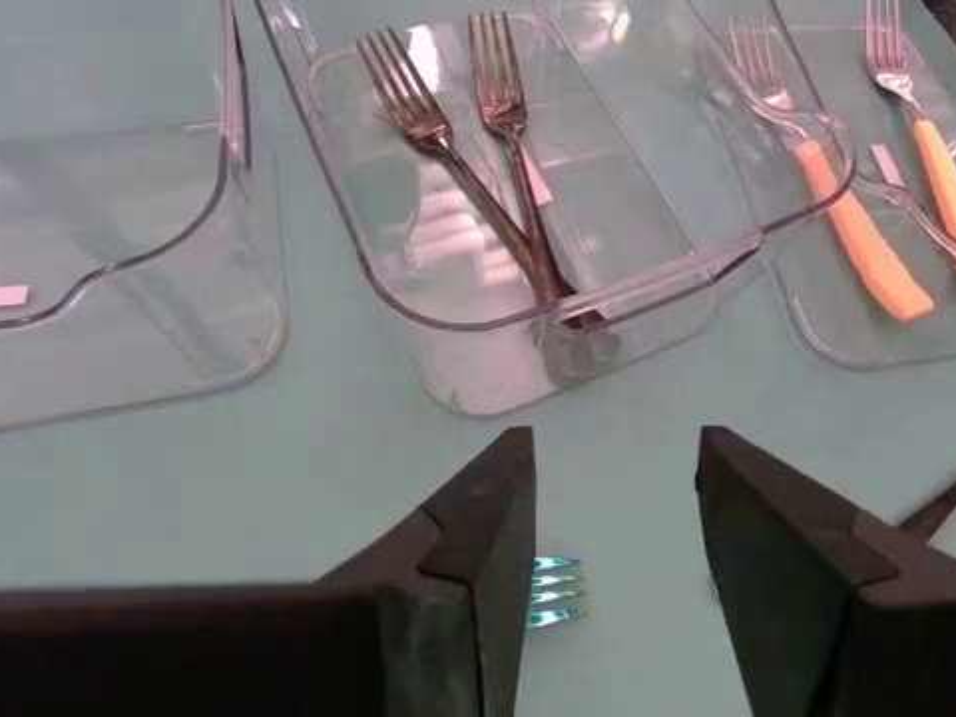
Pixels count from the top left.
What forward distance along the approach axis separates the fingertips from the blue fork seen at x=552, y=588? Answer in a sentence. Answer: The blue fork seen at x=552, y=588 lies ahead of the gripper tips, along the gripper axis, by 10.2 centimeters.
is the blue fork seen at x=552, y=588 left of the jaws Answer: yep
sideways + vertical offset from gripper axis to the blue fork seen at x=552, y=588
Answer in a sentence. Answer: The sideways and vertical offset from the gripper's axis to the blue fork seen at x=552, y=588 is 1.5 centimeters left and 11.1 centimeters down.
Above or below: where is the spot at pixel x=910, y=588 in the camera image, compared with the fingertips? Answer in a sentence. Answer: In the camera image, the spot at pixel x=910, y=588 is below the fingertips.
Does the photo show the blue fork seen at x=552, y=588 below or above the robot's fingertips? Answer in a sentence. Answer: The blue fork seen at x=552, y=588 appears below the robot's fingertips in the photo.
